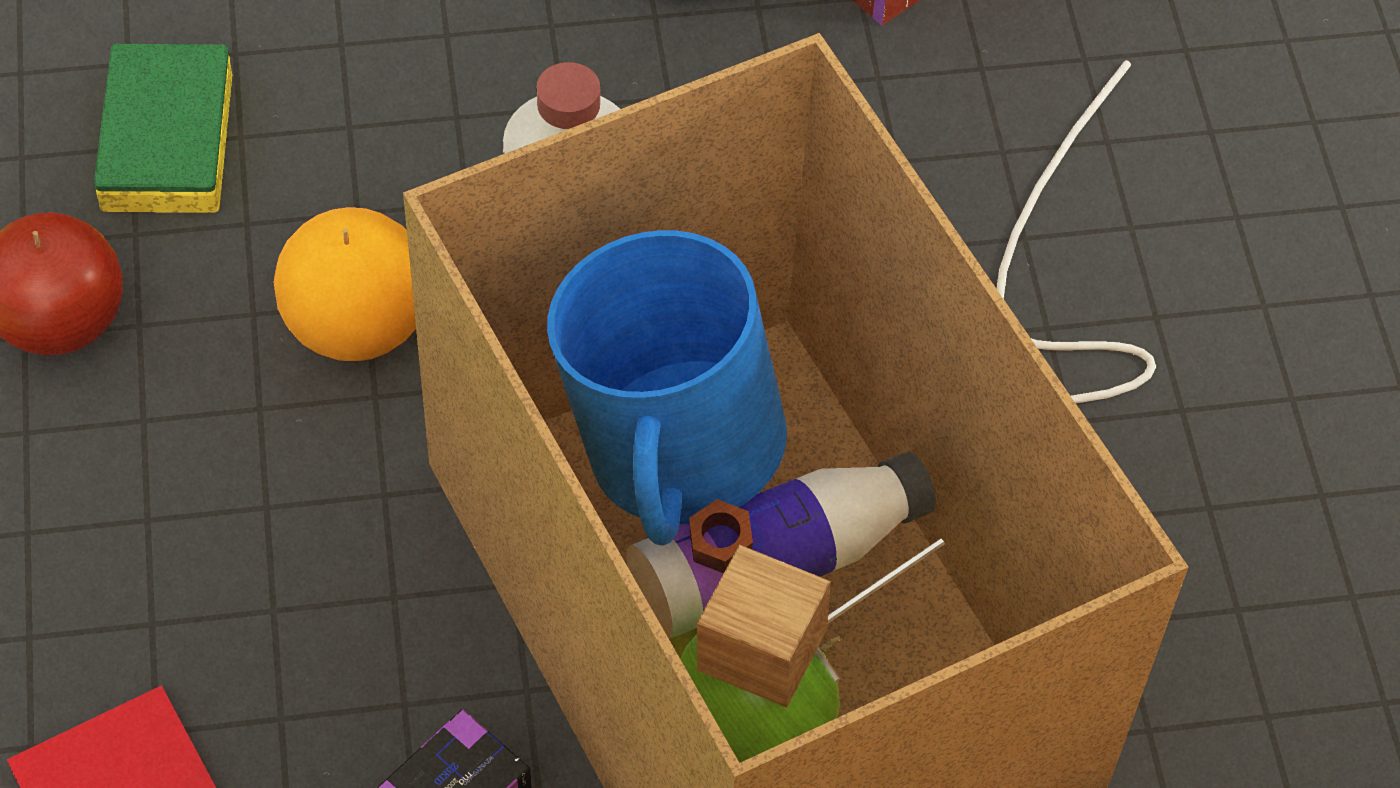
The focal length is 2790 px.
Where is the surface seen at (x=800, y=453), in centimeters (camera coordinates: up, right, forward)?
(-2.9, 4.9, 136.6)

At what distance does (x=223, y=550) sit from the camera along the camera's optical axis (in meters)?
1.330

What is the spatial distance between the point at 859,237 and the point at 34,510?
417 millimetres

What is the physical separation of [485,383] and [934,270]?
0.199m

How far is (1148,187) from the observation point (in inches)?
57.66

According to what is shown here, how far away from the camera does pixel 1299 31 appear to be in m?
1.526

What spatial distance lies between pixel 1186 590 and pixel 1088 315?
0.162 m

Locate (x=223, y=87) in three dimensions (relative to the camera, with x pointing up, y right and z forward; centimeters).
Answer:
(15.9, -24.8, 145.1)

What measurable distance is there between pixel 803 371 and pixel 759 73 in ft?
0.701

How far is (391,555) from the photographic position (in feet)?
4.367

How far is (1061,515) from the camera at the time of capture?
3.856ft

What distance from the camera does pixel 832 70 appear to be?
1.220 meters

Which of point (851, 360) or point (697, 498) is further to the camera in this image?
point (851, 360)

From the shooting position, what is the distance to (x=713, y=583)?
1.203m

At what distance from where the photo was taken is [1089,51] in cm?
151.3

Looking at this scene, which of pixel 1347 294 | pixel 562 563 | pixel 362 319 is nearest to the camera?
pixel 562 563

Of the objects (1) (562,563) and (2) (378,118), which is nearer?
(1) (562,563)

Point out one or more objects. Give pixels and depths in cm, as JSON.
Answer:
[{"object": "mug", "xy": [660, 341], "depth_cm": 125.4}, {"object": "cube", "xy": [762, 625], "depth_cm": 113.3}]
